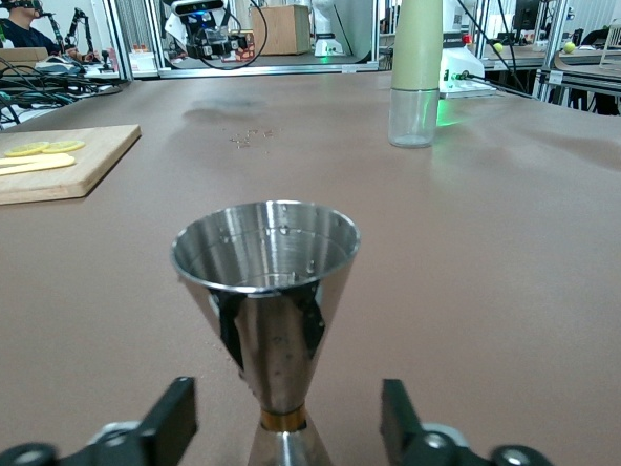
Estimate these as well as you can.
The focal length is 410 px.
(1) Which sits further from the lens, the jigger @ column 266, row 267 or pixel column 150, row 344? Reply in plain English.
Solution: Checking pixel column 150, row 344 against the jigger @ column 266, row 267, the farther from the camera turns out to be pixel column 150, row 344.
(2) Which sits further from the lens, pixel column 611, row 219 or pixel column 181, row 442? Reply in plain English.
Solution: Checking pixel column 181, row 442 against pixel column 611, row 219, the farther from the camera turns out to be pixel column 611, row 219.
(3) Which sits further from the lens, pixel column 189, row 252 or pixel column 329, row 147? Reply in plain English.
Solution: Checking pixel column 329, row 147 against pixel column 189, row 252, the farther from the camera turns out to be pixel column 329, row 147.
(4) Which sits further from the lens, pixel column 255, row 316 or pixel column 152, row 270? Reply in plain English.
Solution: Checking pixel column 152, row 270 against pixel column 255, row 316, the farther from the camera turns out to be pixel column 152, row 270.
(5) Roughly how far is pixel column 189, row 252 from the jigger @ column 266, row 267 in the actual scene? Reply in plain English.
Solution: The segment joining pixel column 189, row 252 and the jigger @ column 266, row 267 has a length of 26mm.
